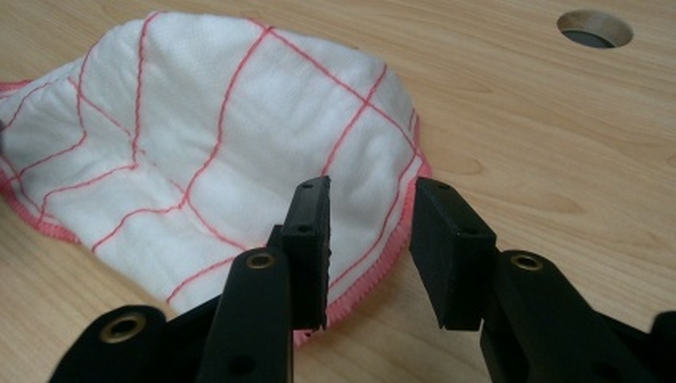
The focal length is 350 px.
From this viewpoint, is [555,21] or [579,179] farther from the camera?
[555,21]

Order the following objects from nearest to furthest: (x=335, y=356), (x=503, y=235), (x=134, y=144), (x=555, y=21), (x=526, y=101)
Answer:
(x=335, y=356)
(x=503, y=235)
(x=134, y=144)
(x=526, y=101)
(x=555, y=21)

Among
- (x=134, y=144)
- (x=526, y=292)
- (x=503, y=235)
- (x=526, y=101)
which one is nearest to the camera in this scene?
(x=526, y=292)

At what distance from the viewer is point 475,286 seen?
7.7cm

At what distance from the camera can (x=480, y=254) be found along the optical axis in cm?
7.4

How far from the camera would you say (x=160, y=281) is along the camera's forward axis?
15.3cm

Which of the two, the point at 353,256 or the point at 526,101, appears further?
the point at 526,101

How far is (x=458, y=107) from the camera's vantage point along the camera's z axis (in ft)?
0.71

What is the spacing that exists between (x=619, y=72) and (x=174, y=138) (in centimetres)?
27.8

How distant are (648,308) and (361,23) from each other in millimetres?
249

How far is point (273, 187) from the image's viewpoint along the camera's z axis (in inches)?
6.43

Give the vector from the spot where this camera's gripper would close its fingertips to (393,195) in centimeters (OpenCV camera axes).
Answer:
(1.7, -0.5, 4.8)

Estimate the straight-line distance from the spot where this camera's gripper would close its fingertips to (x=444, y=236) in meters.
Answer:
0.04

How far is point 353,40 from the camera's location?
0.855 feet

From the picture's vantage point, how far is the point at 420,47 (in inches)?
9.94

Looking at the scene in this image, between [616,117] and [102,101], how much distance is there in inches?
11.60

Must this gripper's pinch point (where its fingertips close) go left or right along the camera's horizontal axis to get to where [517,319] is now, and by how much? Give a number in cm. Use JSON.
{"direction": "right", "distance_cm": 2.2}

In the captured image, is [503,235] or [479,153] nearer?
[503,235]

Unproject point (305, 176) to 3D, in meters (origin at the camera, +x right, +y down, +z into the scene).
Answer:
(-0.014, -0.007, 0.153)

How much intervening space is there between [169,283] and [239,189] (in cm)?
5.2

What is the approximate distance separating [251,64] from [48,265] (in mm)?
144

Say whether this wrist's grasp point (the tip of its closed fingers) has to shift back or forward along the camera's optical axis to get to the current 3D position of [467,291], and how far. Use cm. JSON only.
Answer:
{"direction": "back", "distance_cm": 3.5}

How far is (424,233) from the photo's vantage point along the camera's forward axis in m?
0.09

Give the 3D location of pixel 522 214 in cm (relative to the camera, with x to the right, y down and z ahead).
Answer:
(9.2, 1.2, 17.2)

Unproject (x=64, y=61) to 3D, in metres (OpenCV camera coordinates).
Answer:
(-0.210, -0.100, 0.264)

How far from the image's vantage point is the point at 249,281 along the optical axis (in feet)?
0.21
